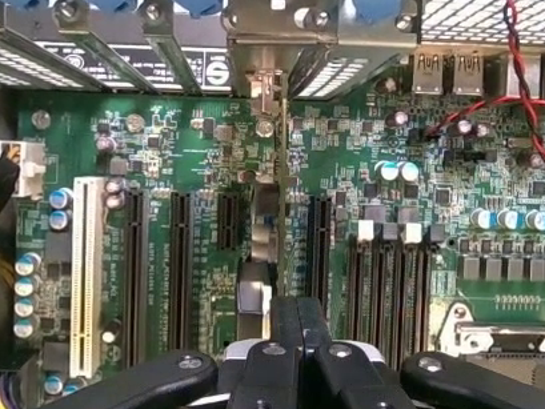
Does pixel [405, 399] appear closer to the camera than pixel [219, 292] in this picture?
yes
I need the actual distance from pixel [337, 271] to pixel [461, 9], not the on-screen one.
approximately 12.4 cm
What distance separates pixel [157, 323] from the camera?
approximately 23.7 cm
